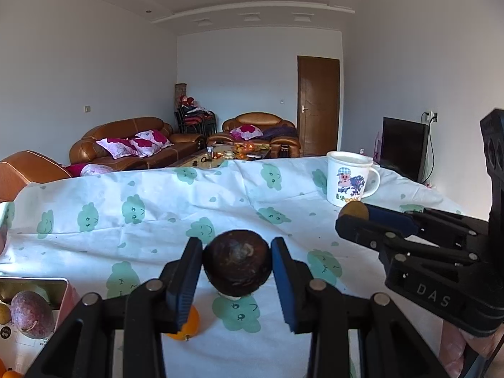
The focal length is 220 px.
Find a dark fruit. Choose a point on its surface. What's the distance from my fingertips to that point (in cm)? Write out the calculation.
Where the fingertips would meet: pixel (235, 245), depth ≈ 13.1 cm
Dark fruit: pixel (237, 266), depth ≈ 10.6 cm
Forward = object depth - fingertip depth = 10.6 - 13.1 = -2.5 cm
Right of the fingertips ≈ 0.1 cm
Down from the fingertips ≈ 0.5 cm
Straight-line distance = √(forward² + right² + down²) = √((-2.5)² + 0.1² + 0.5²) = 2.6 cm
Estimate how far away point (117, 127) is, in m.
2.597
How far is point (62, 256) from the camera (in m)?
0.225
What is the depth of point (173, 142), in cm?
339.2
